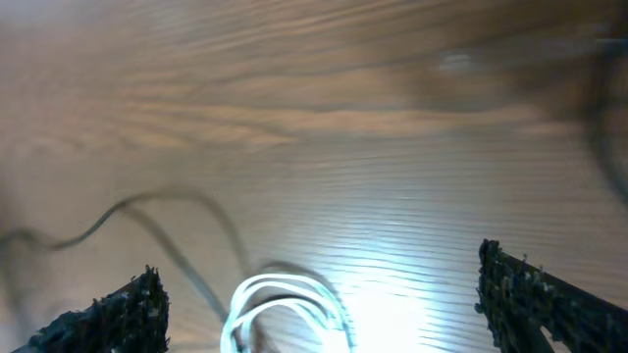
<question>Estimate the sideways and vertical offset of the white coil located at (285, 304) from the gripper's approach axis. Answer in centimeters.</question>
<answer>Left by 2.1 centimeters, down by 12.4 centimeters</answer>
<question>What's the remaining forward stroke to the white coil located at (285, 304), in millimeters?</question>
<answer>112 millimeters</answer>
